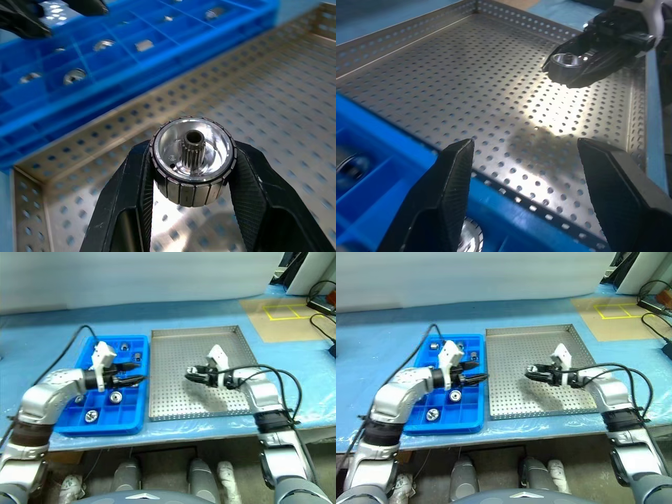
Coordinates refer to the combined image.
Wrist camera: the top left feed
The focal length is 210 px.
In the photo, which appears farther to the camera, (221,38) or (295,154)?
(221,38)

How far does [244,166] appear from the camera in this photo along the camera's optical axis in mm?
74

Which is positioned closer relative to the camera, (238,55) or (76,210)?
(76,210)

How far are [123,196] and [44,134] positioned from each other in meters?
0.170

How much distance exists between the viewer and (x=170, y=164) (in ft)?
0.276

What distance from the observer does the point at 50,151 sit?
7.47 inches

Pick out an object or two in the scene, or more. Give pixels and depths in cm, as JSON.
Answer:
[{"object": "metal rollers", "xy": [192, 160], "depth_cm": 8.0}]

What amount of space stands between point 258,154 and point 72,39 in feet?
1.221

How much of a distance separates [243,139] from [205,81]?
8.3cm

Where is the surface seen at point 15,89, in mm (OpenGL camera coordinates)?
(-193, 48, -260)

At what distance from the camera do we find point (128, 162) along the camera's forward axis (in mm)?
75

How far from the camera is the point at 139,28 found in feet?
1.112

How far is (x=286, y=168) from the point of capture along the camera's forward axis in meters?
0.170

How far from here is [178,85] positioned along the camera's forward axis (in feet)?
0.728

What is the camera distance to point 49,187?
0.660 ft

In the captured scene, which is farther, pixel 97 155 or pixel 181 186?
pixel 97 155

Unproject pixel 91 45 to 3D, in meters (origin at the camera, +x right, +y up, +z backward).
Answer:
(-0.115, 0.127, -0.317)

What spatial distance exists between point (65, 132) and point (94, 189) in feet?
0.212
